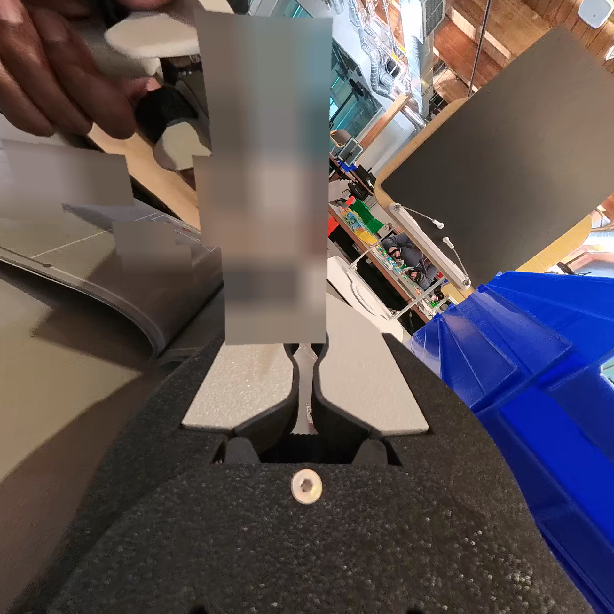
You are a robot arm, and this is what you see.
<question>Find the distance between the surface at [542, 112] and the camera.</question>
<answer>Looks like 17.8 inches.</answer>
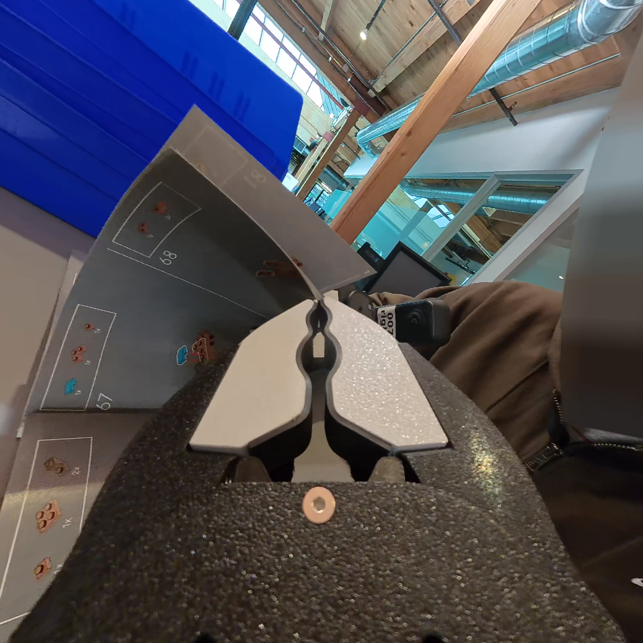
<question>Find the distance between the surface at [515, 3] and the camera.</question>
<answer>Looks like 55.4 inches.</answer>
